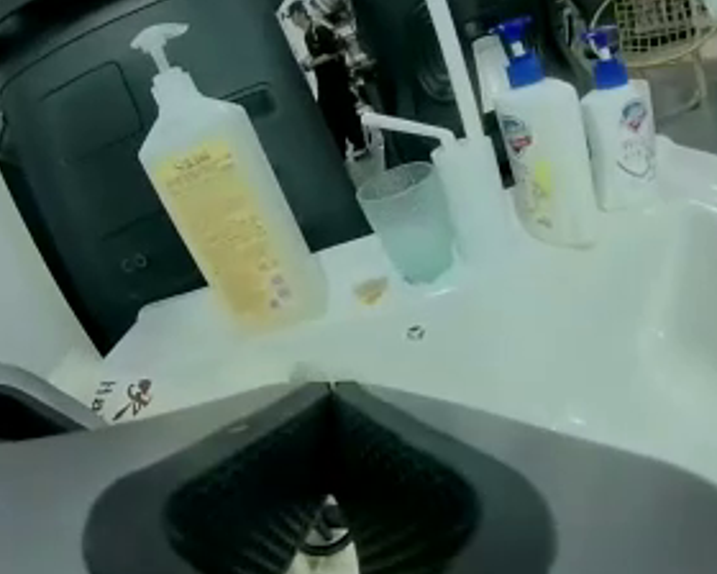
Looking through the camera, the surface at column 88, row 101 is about 47 cm away.
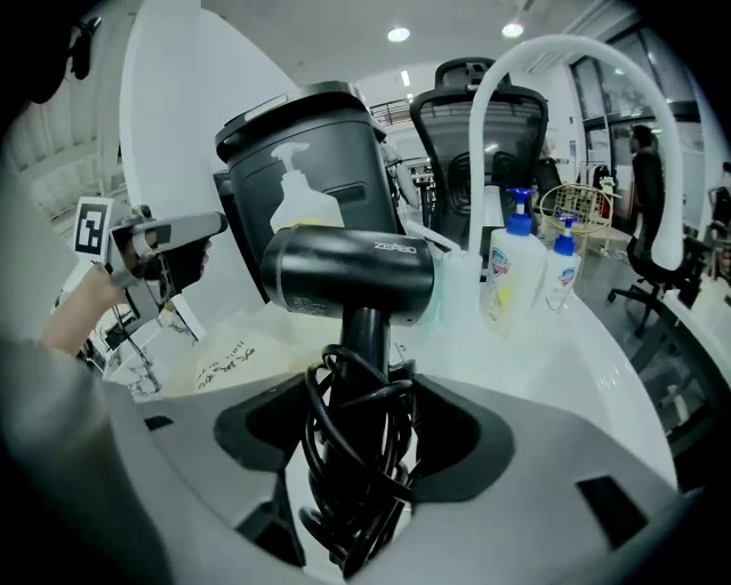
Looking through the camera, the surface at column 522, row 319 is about 19 cm away.
